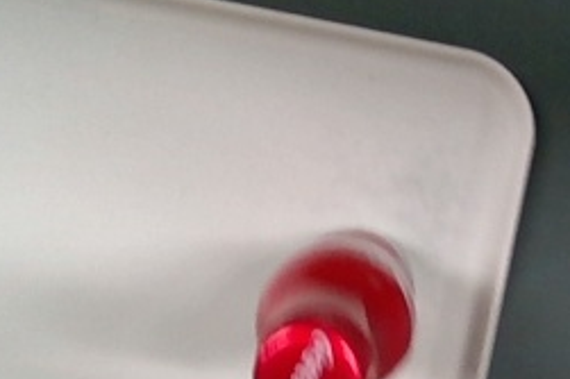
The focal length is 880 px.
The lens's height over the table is 39.0 cm.
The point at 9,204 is 0.0 cm above the table.
